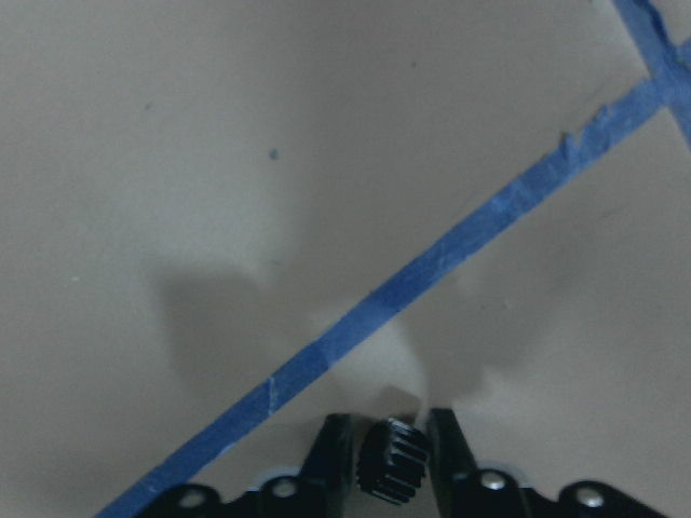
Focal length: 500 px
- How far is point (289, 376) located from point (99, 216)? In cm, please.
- 6.7 cm
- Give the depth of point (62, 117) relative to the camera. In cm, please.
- 11.9 cm
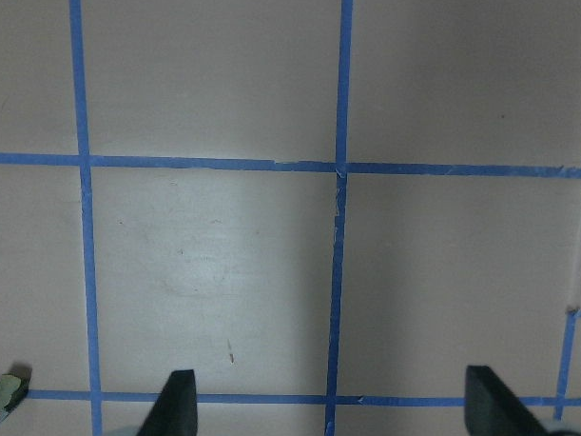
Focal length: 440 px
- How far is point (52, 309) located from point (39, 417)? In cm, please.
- 12.0 cm
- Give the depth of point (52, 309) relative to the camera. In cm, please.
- 43.6 cm
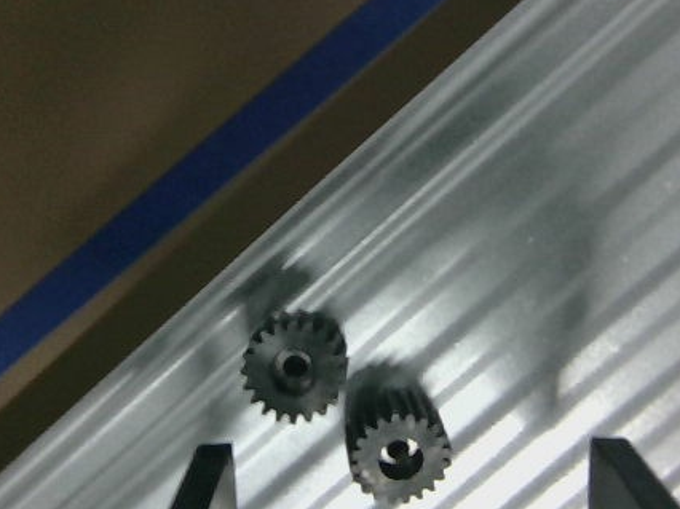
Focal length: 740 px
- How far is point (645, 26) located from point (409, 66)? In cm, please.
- 4.9 cm
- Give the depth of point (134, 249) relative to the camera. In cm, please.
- 16.0 cm
